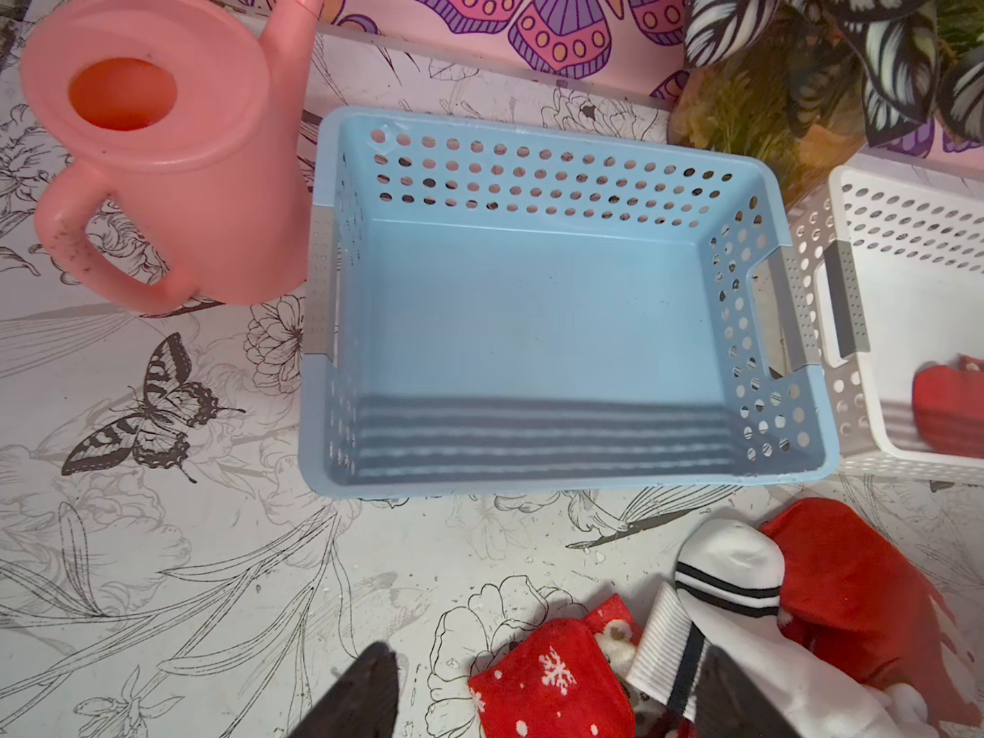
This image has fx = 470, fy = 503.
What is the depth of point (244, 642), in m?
0.256
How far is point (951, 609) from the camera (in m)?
0.364
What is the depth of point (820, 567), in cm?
31.8
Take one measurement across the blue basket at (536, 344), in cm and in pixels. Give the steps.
True size ≈ 29.4 cm
Opposite edges: (307, 301), (808, 312)
Size in pixels = √((808 − 307)² + (312 − 301)²) = 501 px
